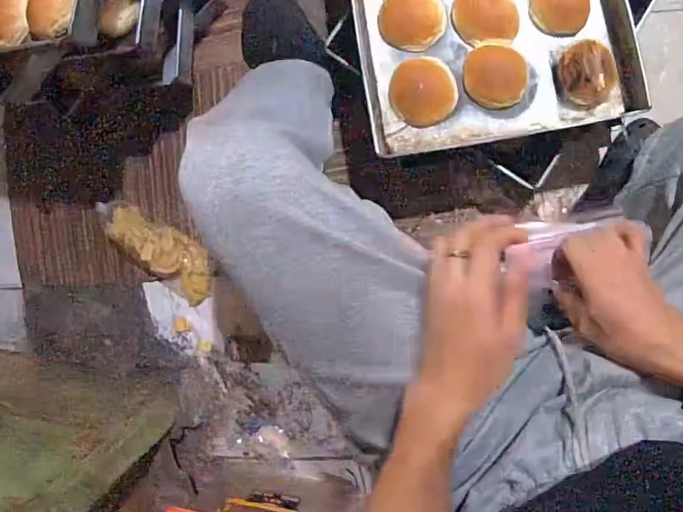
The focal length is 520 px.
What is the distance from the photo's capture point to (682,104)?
2.539 ft

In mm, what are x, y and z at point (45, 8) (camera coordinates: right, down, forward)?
(-432, -311, 582)

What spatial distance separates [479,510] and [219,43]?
33.46 inches

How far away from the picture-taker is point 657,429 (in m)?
0.36

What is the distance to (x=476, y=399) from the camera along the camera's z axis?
0.38 m

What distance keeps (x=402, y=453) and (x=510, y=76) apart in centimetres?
57.4

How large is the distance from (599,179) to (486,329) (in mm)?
580

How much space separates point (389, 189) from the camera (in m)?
0.86

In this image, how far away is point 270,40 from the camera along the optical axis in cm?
90.0

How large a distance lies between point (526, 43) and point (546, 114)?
11.6 cm

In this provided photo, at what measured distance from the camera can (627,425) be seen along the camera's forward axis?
0.38 metres

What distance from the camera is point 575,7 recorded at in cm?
67.5

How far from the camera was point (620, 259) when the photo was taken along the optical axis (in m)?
0.41

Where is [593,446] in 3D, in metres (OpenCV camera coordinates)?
(0.201, 0.170, 0.382)

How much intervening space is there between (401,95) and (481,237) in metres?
0.41

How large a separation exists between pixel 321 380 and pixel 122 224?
0.67m

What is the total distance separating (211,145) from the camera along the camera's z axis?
0.43 m

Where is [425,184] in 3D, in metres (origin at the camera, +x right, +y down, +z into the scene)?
(0.138, -0.119, 0.847)
